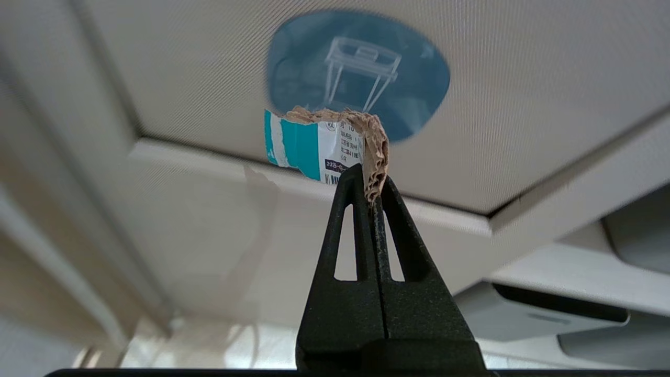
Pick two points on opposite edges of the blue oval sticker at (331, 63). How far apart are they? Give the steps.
True size ≈ 10.0 cm
Edges: (269, 46), (445, 94)
Size in pixels = √((445 - 269)² + (94 - 46)²) = 182 px
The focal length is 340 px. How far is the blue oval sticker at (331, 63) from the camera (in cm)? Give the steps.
Distance from the camera = focal length × true size / size in pixels = 340 × 10.0 / 182 = 18.7 cm
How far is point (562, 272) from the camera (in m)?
0.438
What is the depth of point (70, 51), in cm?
17.9
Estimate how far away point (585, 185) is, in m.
0.237
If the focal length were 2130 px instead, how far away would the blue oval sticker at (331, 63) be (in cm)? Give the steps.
Distance from the camera = focal length × true size / size in pixels = 2130 × 10.0 / 182 = 117.0 cm
